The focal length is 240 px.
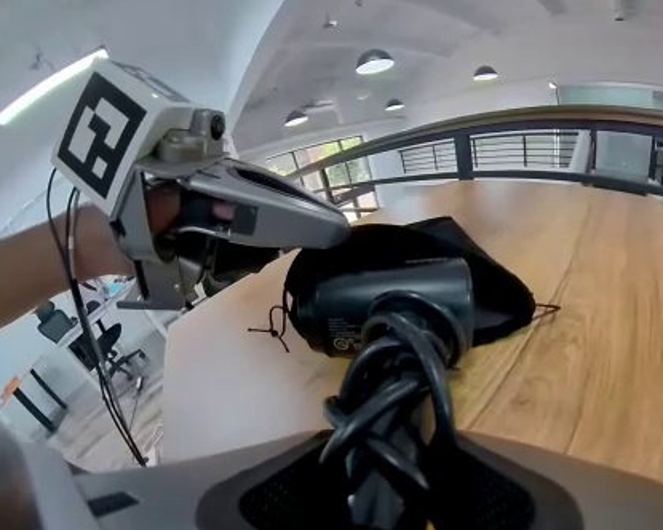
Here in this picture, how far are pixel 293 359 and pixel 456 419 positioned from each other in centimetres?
16.7

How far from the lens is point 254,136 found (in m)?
5.683

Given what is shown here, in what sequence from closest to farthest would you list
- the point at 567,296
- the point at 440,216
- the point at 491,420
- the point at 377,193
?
the point at 491,420, the point at 567,296, the point at 440,216, the point at 377,193

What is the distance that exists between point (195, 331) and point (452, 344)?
422 millimetres

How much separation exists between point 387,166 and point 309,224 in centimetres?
790.8

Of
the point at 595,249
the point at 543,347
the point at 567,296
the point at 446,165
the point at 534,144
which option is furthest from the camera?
the point at 446,165

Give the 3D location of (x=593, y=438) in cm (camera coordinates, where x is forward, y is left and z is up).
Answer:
(6.2, -14.5, -9.4)

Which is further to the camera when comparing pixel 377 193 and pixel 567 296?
pixel 377 193

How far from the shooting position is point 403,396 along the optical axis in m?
0.081

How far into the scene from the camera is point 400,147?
1198 mm

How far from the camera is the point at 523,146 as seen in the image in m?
4.461

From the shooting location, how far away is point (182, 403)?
23.8cm

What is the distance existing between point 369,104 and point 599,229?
711.3 centimetres

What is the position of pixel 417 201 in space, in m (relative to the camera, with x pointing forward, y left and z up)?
(0.688, -0.247, 0.194)

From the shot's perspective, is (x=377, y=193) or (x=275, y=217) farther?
(x=377, y=193)

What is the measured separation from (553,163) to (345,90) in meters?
5.283

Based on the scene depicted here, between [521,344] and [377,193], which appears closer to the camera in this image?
[521,344]

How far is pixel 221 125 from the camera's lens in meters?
0.171

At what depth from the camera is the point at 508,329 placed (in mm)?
160

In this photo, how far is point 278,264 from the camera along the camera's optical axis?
1.814 ft

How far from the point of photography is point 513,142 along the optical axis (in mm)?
4600

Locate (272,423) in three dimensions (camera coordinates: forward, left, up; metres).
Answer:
(0.173, 0.054, -0.125)

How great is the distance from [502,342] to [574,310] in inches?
3.38
